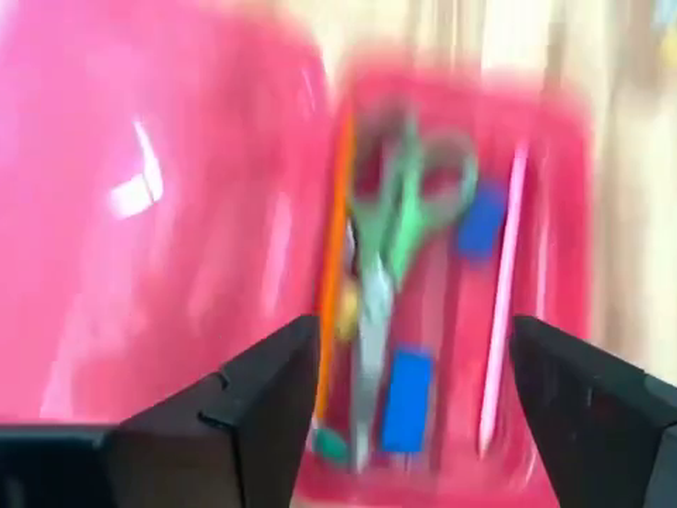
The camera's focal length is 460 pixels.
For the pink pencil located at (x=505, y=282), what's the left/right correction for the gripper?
right by 5.7cm
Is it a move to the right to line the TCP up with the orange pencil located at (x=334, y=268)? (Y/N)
N
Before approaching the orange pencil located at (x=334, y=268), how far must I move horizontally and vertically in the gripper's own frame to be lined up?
left by 3.5cm; down by 3.1cm
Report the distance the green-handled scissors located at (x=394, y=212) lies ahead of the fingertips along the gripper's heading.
14.6cm
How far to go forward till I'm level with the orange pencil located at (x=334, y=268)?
12.5cm
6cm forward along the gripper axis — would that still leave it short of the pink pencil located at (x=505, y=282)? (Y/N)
Y
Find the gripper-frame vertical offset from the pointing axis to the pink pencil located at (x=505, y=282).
down by 4.4cm
